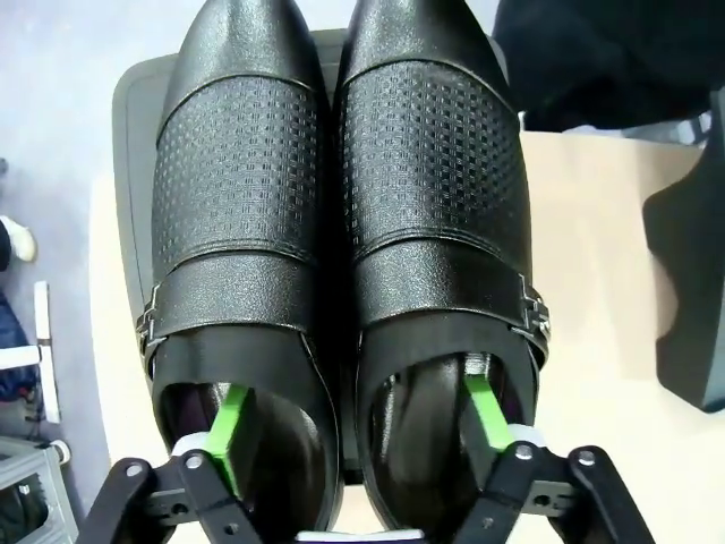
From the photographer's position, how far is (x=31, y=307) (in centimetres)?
121.1

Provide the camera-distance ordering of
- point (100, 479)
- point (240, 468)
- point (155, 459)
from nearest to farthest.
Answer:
point (240, 468)
point (155, 459)
point (100, 479)

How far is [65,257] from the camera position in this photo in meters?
1.236

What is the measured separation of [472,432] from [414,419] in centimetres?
2.2

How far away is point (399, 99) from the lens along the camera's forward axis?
133 mm

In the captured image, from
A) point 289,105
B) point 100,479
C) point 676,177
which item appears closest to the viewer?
point 289,105

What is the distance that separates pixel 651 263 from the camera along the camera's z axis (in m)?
0.298

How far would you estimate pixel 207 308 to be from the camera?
0.377 ft

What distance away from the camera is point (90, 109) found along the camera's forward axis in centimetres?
127.0

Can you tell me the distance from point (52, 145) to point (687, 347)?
190.8cm

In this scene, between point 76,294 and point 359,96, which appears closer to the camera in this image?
point 359,96

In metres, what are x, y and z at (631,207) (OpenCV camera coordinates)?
(0.235, -0.061, 0.301)

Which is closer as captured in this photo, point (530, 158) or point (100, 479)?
point (530, 158)

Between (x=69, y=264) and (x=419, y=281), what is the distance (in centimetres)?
155.5

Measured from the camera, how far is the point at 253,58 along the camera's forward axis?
0.136m

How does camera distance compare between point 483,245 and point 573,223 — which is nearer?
point 483,245

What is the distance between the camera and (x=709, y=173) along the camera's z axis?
0.211m

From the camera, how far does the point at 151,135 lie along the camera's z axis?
0.627ft

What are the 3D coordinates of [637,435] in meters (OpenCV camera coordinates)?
(0.244, 0.140, 0.288)

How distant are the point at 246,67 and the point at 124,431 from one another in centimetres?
29.3

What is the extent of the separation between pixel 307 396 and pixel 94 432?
1524mm

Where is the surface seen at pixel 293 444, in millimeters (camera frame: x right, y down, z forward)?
(-23, 57, 132)

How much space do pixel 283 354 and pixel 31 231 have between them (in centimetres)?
169.7
